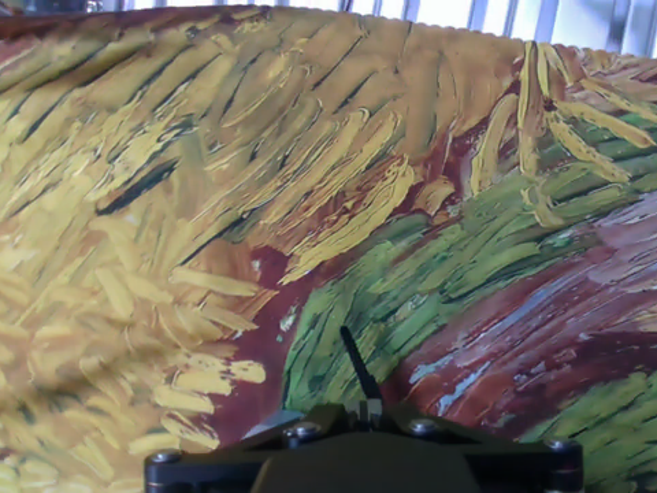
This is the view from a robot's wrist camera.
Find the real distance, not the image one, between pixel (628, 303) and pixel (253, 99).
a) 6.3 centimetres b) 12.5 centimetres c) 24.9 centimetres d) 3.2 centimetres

c) 24.9 centimetres

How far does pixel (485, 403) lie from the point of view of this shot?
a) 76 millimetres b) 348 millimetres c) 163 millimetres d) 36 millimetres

b) 348 millimetres

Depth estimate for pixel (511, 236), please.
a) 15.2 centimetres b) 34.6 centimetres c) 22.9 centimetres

b) 34.6 centimetres

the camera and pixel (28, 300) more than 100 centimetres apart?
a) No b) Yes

a) No

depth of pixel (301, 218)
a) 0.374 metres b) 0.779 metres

a) 0.374 metres

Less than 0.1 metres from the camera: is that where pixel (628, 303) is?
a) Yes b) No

b) No

